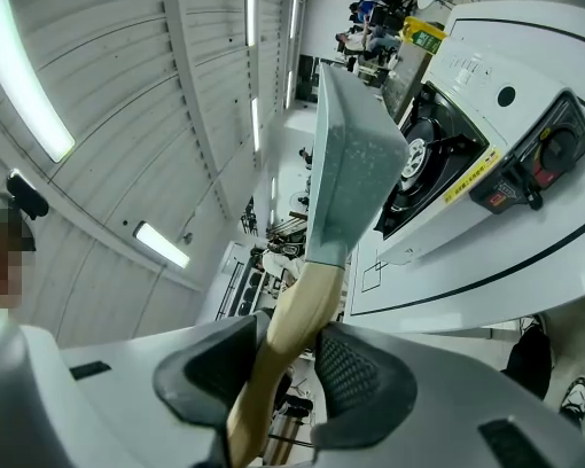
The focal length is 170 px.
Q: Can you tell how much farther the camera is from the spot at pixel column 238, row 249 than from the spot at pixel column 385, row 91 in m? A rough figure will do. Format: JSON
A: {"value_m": 3.2}
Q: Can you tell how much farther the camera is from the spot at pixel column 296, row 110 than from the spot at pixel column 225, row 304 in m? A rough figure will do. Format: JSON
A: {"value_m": 0.6}
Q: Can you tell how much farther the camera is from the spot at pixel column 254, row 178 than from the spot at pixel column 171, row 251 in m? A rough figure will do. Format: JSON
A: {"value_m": 2.8}
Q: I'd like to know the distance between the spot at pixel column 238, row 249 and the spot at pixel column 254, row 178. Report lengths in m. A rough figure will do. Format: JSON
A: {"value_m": 2.1}
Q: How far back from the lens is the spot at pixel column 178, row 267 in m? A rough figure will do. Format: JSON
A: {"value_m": 2.7}
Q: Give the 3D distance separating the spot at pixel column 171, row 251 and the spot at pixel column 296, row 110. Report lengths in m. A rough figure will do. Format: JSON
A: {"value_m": 4.9}
